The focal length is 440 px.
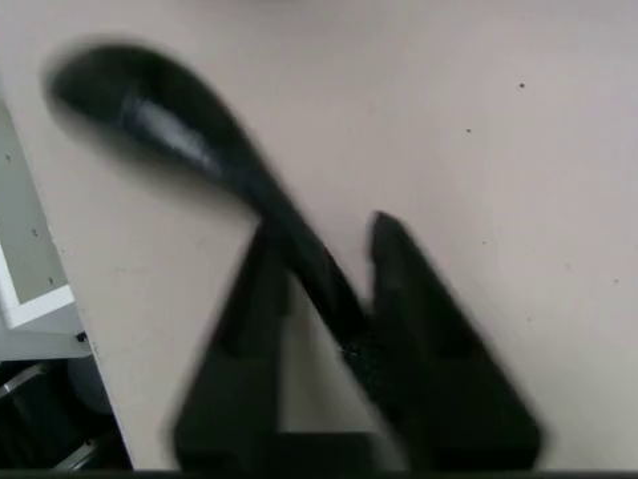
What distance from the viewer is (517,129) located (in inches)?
5.12

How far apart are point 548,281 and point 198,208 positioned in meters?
0.098

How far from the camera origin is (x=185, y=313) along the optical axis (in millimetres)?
111

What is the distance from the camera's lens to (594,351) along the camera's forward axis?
0.383 ft

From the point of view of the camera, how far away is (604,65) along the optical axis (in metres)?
0.138

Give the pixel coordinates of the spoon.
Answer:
[142, 108]

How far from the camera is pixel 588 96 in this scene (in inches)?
5.30

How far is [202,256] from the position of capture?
0.115 meters

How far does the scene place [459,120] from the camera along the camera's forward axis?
0.425 feet

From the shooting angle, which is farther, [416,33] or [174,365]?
[416,33]

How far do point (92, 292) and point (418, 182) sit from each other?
0.308 feet

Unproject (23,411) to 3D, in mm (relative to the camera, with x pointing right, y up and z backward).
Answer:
(-452, -263, -630)

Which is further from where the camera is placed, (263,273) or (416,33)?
(416,33)

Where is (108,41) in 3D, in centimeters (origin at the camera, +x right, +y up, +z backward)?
(-6.4, 6.0, -12.8)

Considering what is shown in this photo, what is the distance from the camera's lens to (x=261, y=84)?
0.419 ft

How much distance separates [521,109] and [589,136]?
0.022 m

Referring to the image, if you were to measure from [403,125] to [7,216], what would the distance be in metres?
0.457
